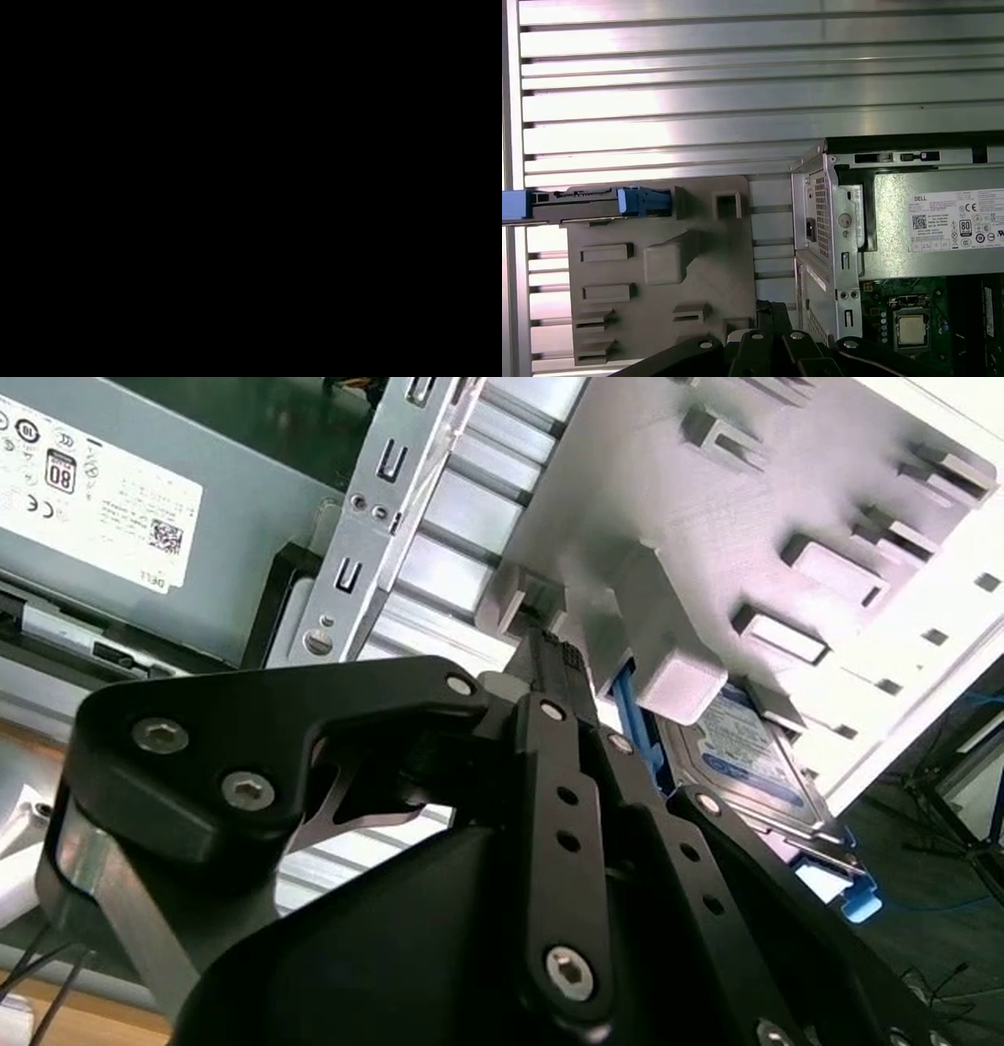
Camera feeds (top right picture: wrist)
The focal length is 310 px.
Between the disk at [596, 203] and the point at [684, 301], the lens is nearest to the disk at [596, 203].
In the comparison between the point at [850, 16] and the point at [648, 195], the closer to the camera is the point at [648, 195].
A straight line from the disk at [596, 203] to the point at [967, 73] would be 18 in long.
